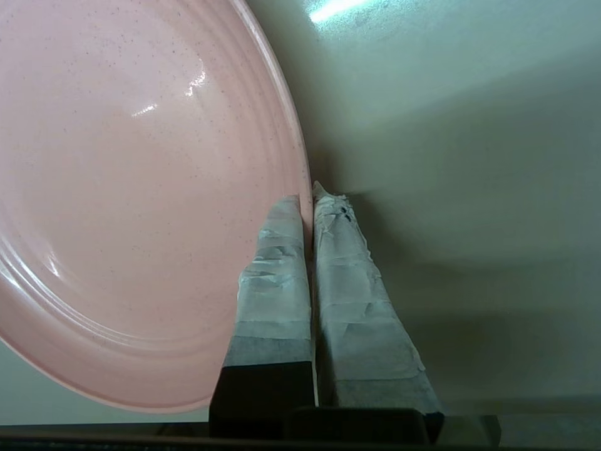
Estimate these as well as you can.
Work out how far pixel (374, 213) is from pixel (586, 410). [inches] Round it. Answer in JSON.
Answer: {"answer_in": 4}
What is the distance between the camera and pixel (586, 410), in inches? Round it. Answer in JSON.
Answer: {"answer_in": 6}
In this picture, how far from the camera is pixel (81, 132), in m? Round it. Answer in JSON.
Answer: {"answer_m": 0.16}
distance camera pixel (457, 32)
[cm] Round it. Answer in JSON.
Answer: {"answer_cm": 11}
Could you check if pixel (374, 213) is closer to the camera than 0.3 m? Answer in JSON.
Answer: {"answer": true}
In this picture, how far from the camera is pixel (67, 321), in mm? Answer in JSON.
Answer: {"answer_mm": 193}
